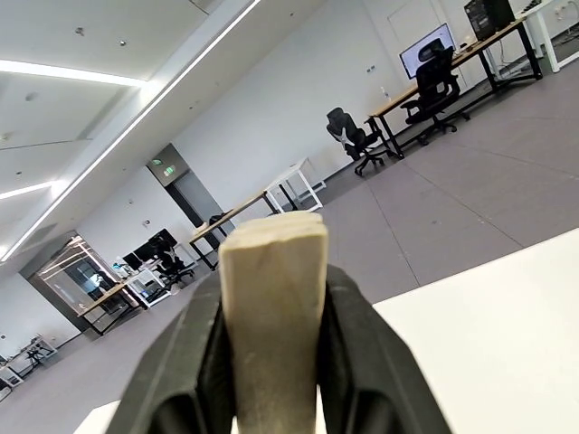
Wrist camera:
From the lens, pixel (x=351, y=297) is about 6.8 cm away.
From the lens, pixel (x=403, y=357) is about 5.6 cm away.
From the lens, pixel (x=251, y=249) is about 6.1 cm away.
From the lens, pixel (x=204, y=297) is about 7.1 cm away.
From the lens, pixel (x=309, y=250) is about 6.1 cm away.
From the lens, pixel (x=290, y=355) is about 6.8 cm away.
